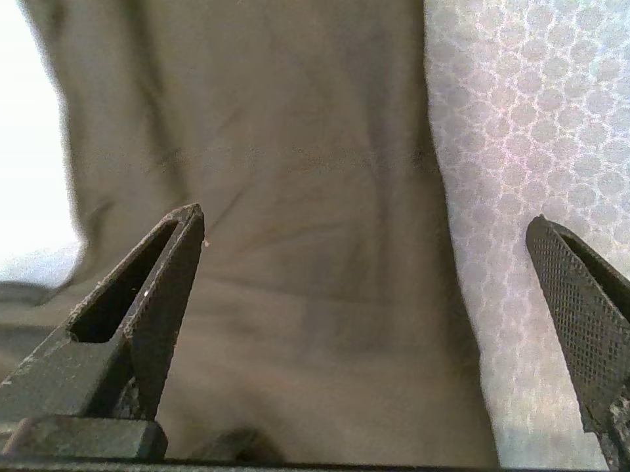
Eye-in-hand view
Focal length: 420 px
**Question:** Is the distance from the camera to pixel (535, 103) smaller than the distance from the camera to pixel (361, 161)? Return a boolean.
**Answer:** True

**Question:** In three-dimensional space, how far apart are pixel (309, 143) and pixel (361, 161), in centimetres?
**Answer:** 2.0 cm

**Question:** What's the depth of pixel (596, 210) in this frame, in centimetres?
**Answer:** 11.7 cm

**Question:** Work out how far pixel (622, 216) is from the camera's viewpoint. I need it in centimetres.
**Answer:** 11.4 cm

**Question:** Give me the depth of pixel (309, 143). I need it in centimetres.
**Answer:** 14.6 cm

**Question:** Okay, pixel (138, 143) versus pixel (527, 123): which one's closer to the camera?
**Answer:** Pixel (527, 123)

